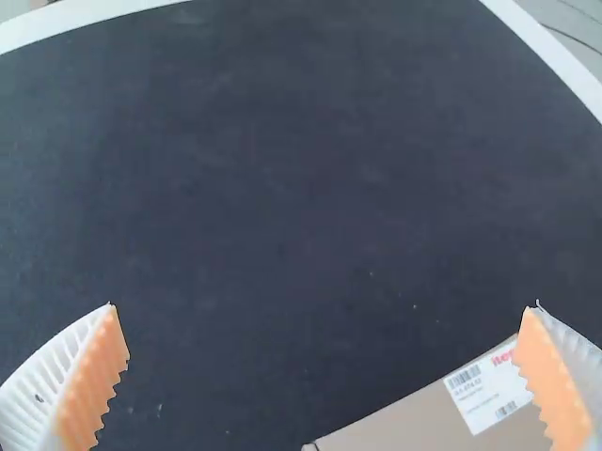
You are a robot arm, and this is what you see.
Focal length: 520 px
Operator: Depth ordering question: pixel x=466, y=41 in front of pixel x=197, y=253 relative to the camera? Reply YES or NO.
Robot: NO
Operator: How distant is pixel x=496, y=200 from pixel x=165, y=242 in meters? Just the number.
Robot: 0.353
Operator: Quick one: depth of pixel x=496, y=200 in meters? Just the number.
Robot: 0.551
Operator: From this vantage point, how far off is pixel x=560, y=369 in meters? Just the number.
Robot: 0.098
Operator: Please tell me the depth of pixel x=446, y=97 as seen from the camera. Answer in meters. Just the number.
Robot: 0.653
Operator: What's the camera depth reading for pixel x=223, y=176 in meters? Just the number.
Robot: 0.522
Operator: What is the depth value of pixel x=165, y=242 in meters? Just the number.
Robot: 0.465
